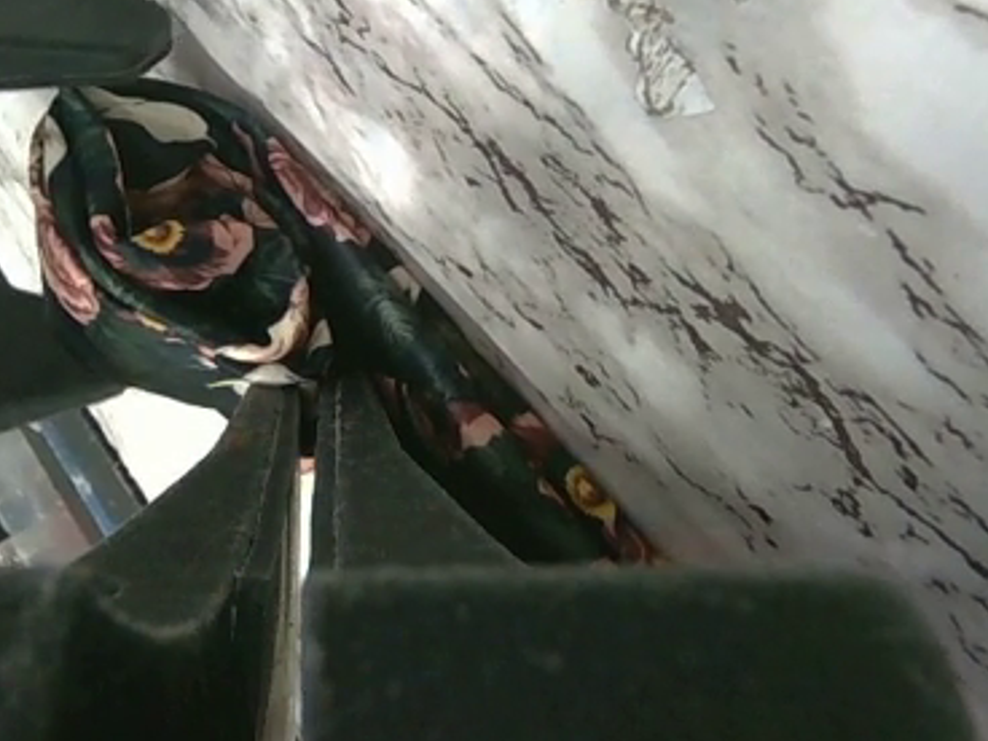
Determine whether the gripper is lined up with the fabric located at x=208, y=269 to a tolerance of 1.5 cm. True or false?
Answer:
False.
